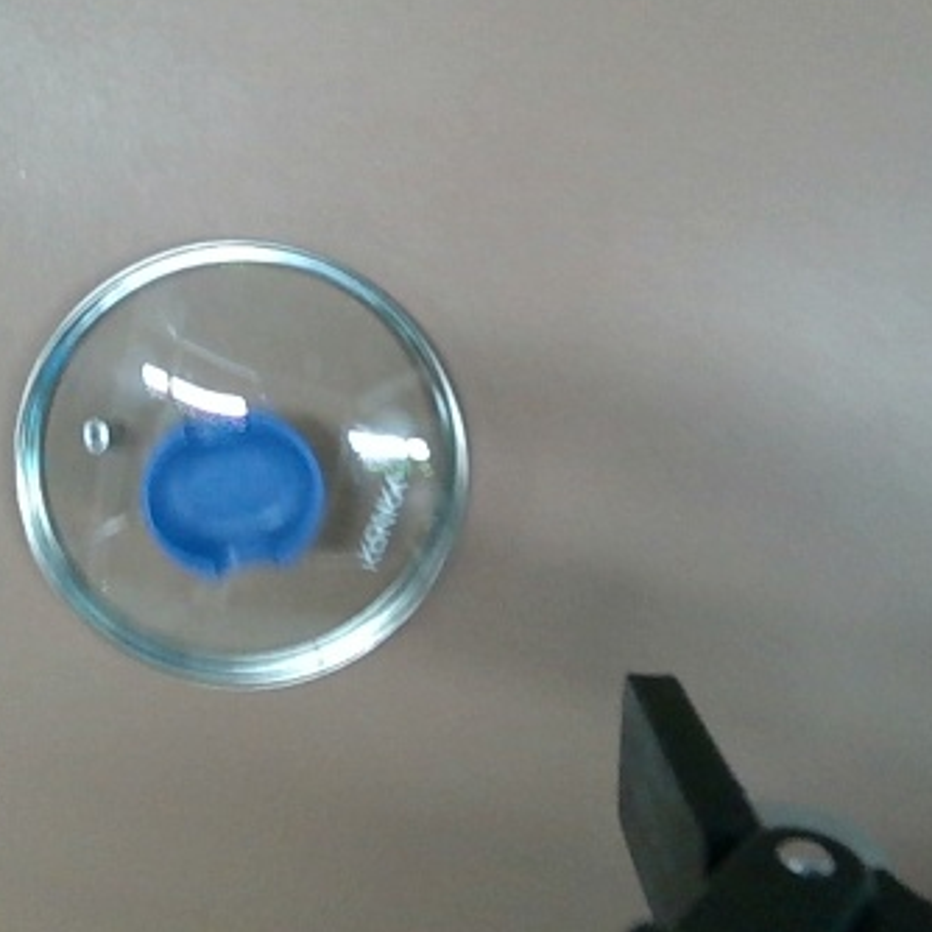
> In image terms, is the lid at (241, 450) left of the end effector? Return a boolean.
true
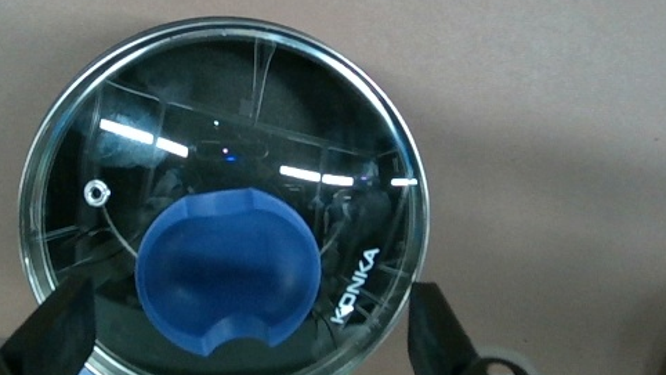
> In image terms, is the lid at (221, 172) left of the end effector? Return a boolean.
true
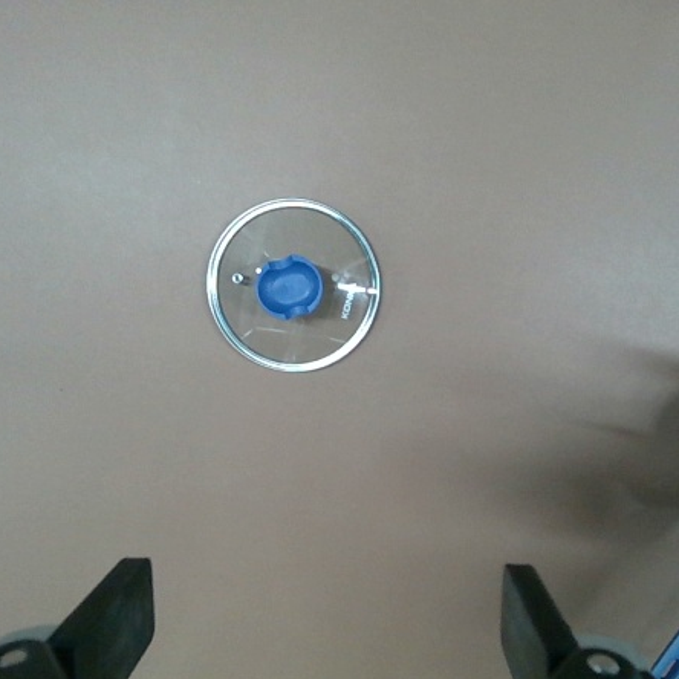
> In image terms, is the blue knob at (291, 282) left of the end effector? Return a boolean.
true
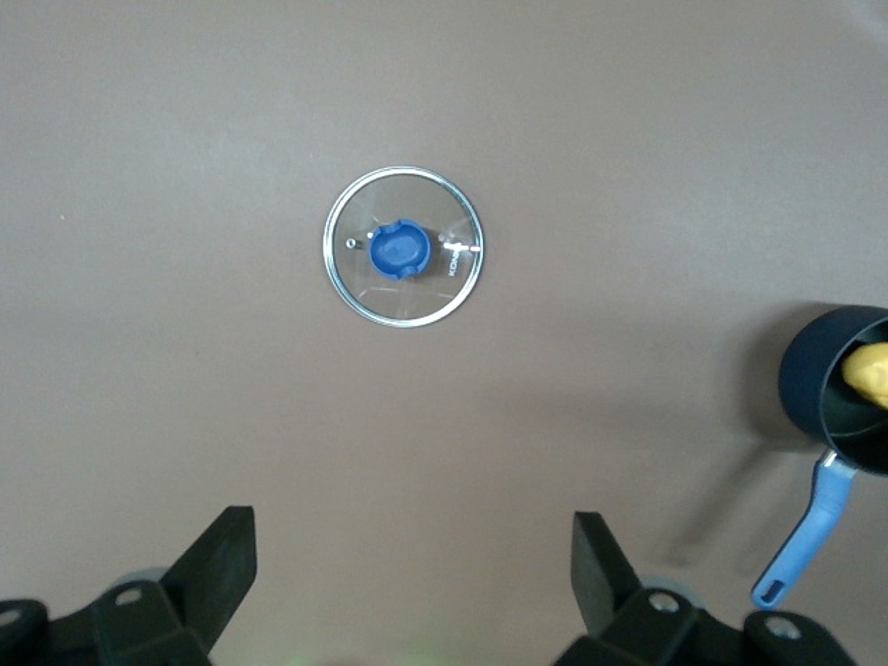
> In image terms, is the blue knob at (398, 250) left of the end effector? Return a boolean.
true
